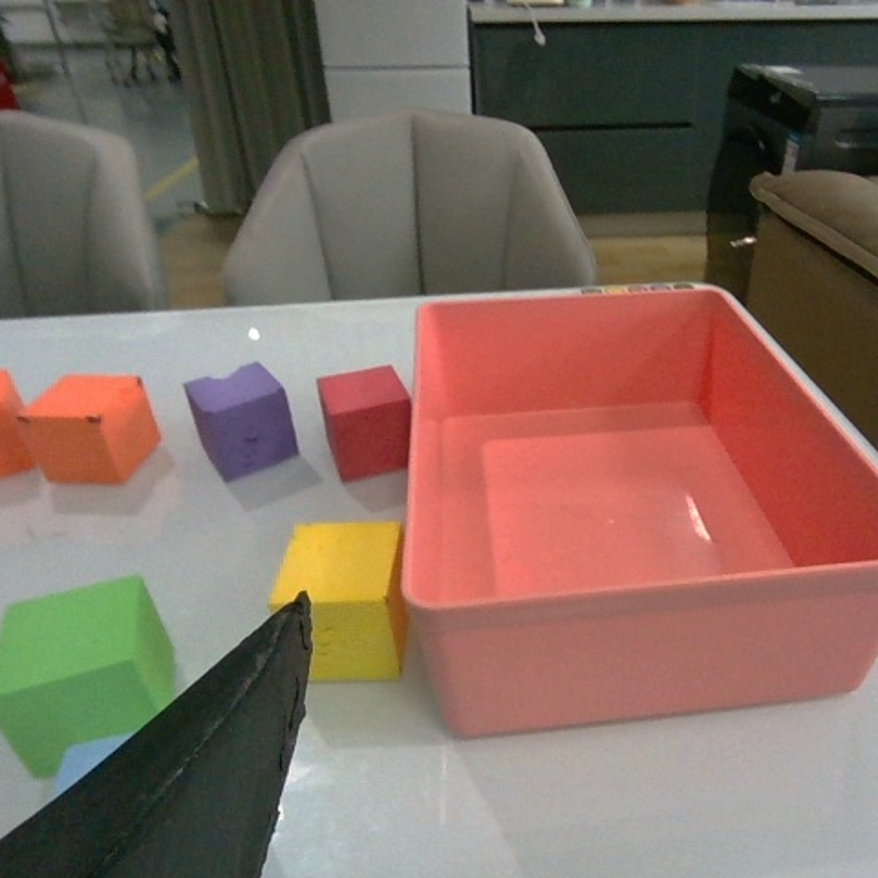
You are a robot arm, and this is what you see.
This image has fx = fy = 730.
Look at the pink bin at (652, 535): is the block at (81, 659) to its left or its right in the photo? left
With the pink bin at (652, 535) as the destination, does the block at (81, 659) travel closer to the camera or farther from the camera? farther
